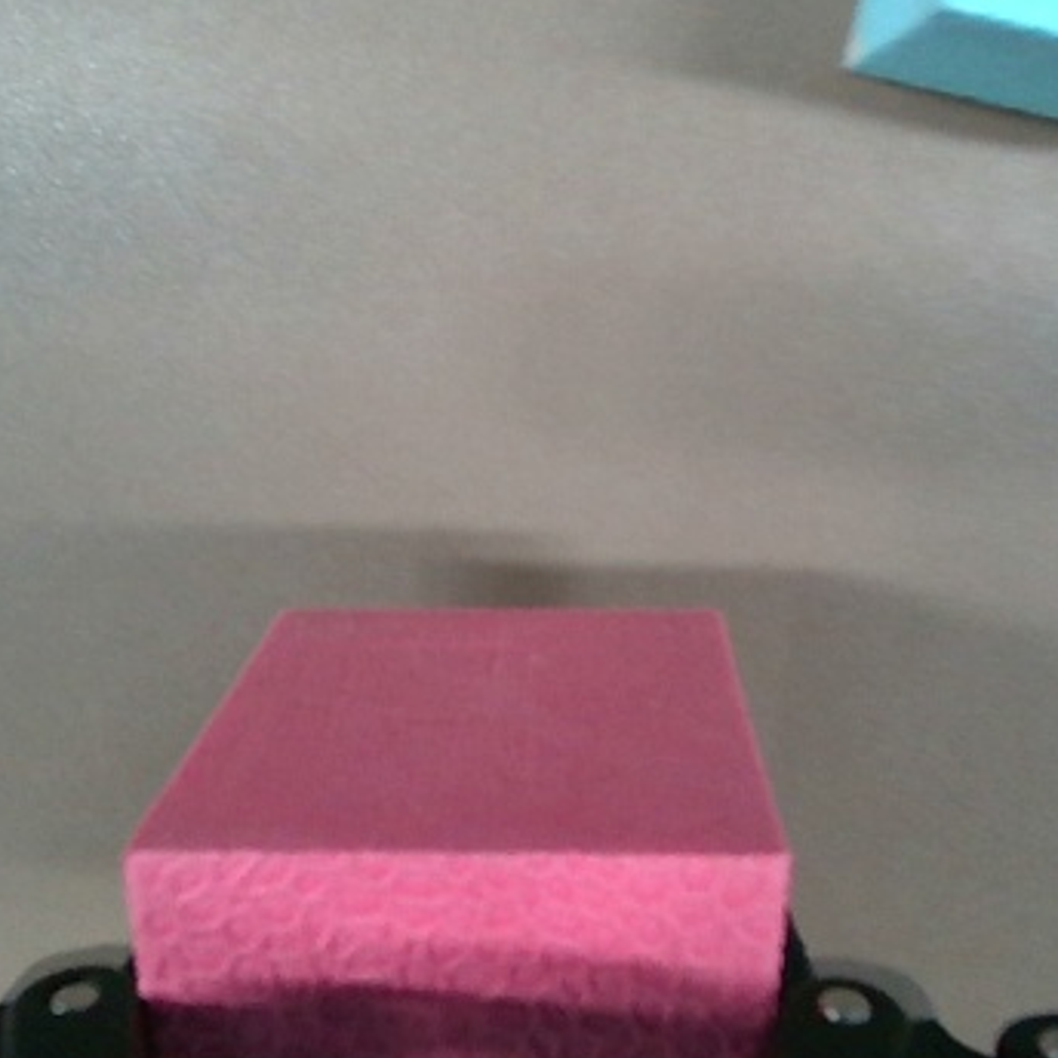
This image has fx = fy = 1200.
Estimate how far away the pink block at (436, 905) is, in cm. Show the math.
Actual size ≈ 6.0 cm
Edges: (130, 905), (785, 905)
Size in pixels = 785 - 130 = 655 px
Distance = focal length × actual size / size in pixels = 1200 × 6.0 / 655 = 11.0 cm
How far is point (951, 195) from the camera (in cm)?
19.4
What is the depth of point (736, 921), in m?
0.11
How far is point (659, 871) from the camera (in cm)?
10.8
